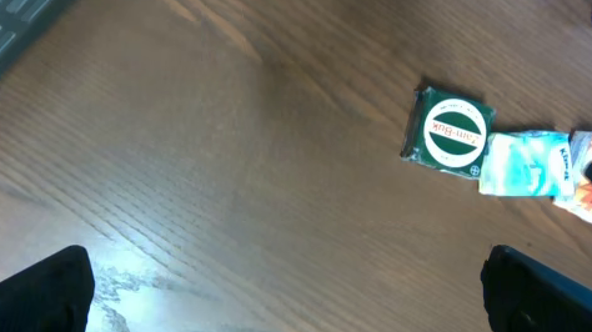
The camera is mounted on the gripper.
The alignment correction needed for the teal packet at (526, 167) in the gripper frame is 20 cm right and 10 cm down.
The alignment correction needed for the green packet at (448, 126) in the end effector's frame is 13 cm right and 7 cm down.
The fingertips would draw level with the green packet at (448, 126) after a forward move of 23 cm.
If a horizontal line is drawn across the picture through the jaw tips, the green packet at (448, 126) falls above it.
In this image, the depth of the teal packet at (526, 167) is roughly 33 cm.
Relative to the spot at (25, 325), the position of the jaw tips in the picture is higher.
